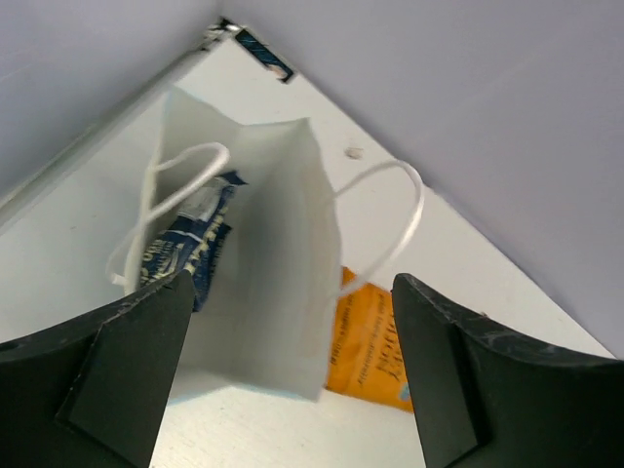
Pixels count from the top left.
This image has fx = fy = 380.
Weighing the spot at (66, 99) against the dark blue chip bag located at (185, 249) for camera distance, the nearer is the dark blue chip bag located at (185, 249).
